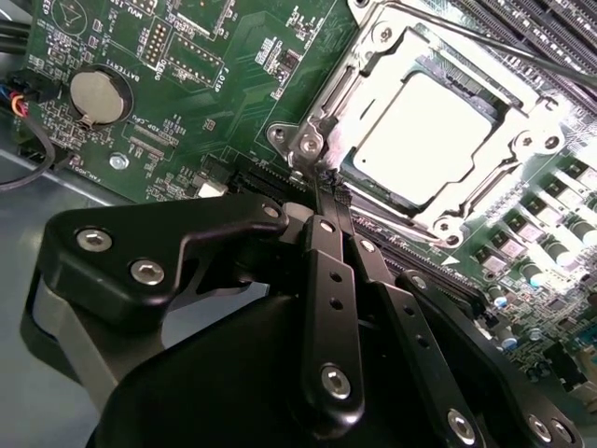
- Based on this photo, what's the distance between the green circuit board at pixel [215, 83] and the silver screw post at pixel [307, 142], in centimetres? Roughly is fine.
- 4cm
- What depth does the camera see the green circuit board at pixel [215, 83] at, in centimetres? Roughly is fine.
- 14cm
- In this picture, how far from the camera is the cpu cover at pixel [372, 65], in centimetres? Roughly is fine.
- 13cm
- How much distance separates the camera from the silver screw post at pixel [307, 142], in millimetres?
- 145mm
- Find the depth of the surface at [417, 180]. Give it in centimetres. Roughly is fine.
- 15cm
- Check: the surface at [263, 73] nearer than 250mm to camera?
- Yes
